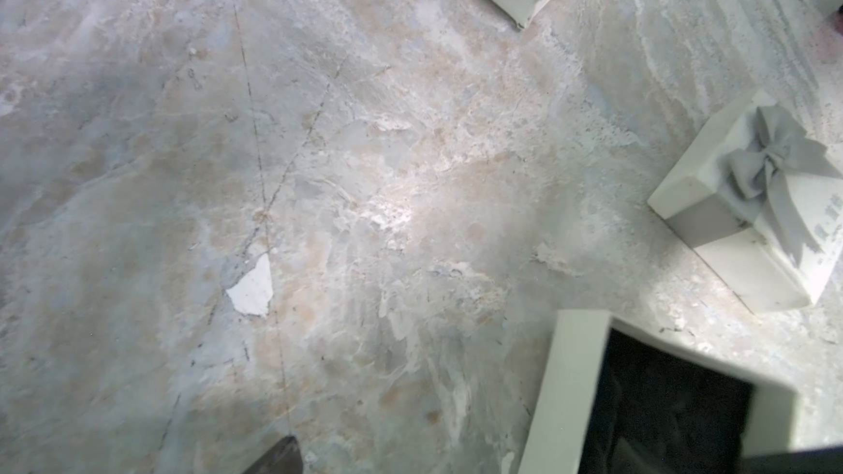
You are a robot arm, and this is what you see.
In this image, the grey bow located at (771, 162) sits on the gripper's right.
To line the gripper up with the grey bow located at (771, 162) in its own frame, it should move 14.0 centimetres right and 6.0 centimetres up.
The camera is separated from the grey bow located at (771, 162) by 14.6 centimetres.
